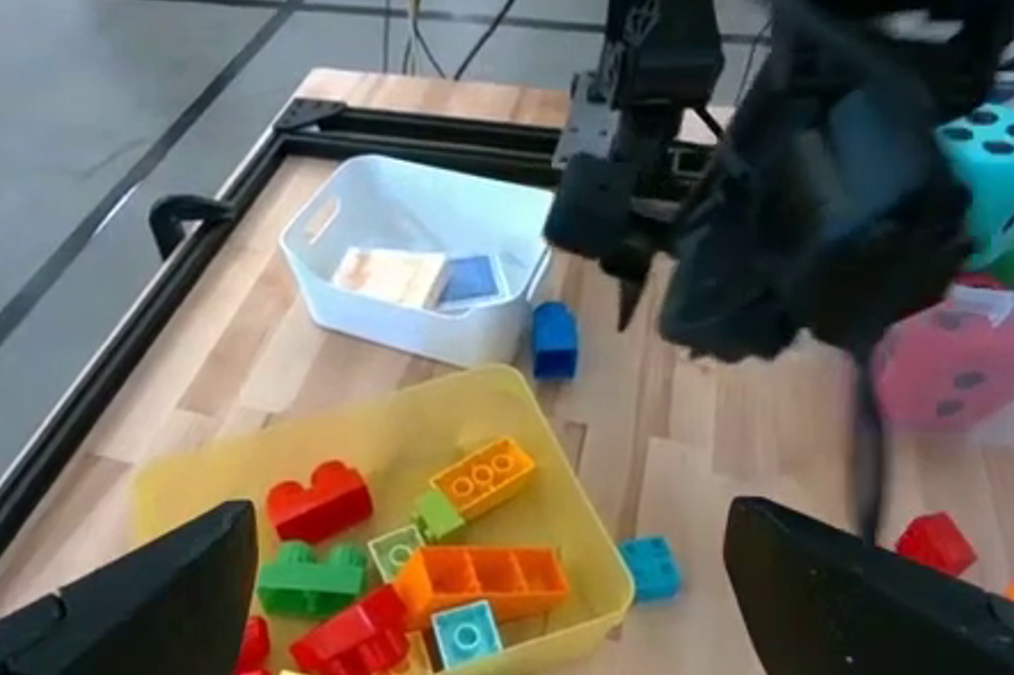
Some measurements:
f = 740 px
How wide must the gripper open to fit around the teal block at column 465, row 632? Answer in centimeters. -> 3.3 centimeters
